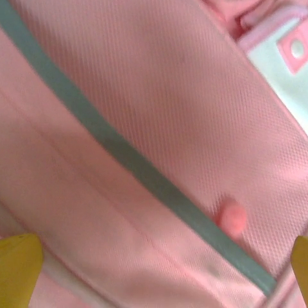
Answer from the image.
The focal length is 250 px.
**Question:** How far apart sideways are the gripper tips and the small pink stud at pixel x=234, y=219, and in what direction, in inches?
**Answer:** 1.4 in right.

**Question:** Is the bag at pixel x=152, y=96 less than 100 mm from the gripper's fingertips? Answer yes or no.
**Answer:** Yes.

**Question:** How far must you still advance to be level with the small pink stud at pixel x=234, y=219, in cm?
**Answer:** 3.6 cm.

